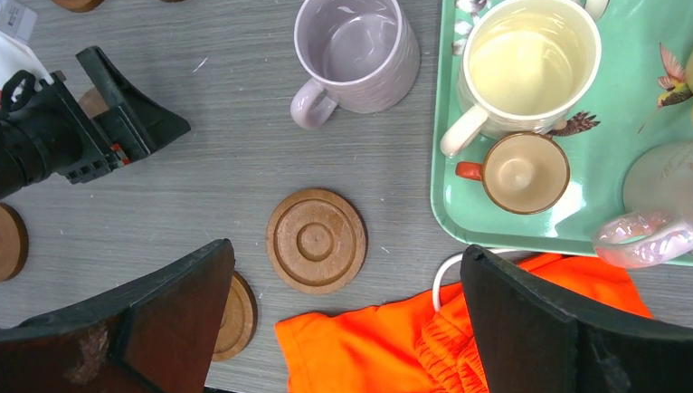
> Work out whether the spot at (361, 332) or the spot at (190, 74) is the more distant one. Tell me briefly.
Looks like the spot at (190, 74).
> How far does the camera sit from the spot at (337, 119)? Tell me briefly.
Roughly 40.7 centimeters from the viewpoint.
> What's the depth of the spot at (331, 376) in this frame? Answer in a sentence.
It's 38.7 centimeters away.
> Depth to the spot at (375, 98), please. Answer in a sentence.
The spot at (375, 98) sits about 35.2 centimeters away.
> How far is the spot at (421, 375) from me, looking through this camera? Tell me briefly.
36.6 centimeters from the camera.
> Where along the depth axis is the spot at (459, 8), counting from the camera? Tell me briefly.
About 37.0 centimeters.
